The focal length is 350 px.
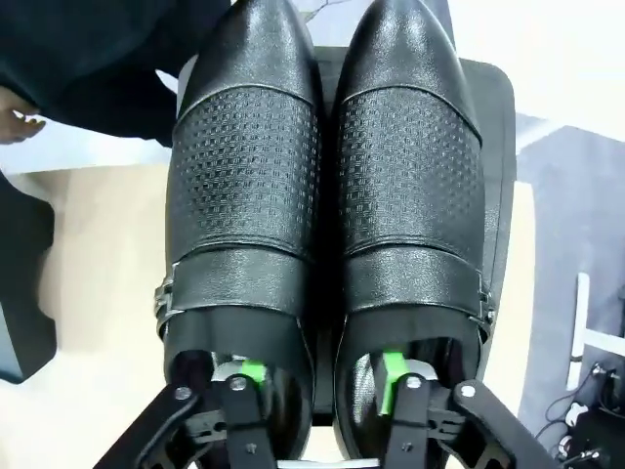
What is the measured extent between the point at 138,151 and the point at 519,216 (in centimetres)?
102.2

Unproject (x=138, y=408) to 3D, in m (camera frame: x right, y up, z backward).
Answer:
(-0.175, -0.167, -0.296)

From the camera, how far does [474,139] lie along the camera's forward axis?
5.48 inches

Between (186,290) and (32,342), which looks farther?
(32,342)

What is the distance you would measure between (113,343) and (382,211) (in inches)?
11.91

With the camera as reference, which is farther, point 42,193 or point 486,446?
point 42,193

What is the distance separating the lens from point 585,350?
1114 mm

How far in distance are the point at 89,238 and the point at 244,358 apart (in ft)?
0.93

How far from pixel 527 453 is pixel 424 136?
11.6 cm

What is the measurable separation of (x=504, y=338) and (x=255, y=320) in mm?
278

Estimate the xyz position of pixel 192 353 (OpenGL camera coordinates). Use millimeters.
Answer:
(-41, -38, -112)

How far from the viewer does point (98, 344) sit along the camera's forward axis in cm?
30.0

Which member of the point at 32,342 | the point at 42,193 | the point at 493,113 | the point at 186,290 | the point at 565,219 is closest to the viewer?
the point at 186,290

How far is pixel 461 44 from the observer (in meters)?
0.32

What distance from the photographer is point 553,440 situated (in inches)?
43.54

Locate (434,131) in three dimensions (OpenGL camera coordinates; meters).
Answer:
(0.048, 0.044, -0.130)

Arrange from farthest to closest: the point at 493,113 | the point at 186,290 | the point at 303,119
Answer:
the point at 493,113, the point at 303,119, the point at 186,290

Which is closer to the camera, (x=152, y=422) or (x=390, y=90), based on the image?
(x=152, y=422)

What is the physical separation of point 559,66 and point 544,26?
6.1cm

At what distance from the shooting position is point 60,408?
0.30m

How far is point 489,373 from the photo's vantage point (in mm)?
292

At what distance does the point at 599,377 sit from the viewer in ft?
3.58

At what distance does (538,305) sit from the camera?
1.12m
